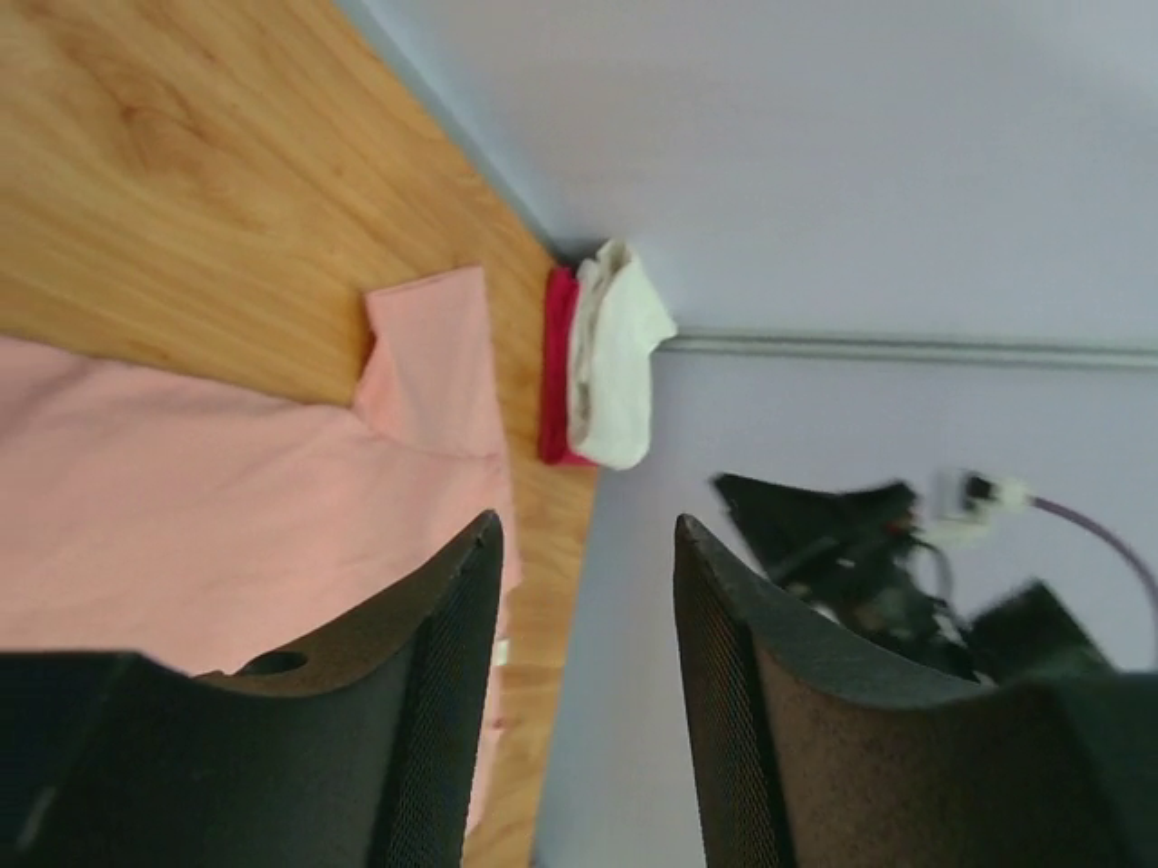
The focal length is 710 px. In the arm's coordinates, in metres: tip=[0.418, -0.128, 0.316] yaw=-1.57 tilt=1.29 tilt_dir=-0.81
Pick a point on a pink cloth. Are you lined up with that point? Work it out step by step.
Pink cloth: at (190, 523)
Where the gripper would land, going straight down: left of the picture
Gap right in the picture ≈ 0.139 m
Gap up in the picture ≈ -0.061 m
Picture right, in the arm's axes = (cos(yaw), sin(yaw)) = (cos(-1.57), sin(-1.57)) = (0.001, -1.000)
Picture up, in the arm's axes = (-sin(yaw), cos(yaw)) = (1.000, 0.001)
Move = gap right × picture right + gap up × picture up = 0.139 × (0.001, -1.000) + (-0.061) × (1.000, 0.001) = (-0.061, -0.139) m
Target = tip + move = (0.418, -0.128) + (-0.061, -0.139) = (0.357, -0.267) m
Distance to move = √((-0.061)² + (-0.139)²) = 0.152 m
Lined up (within 0.02 m)? 0.152 ≥ 0.02, so no
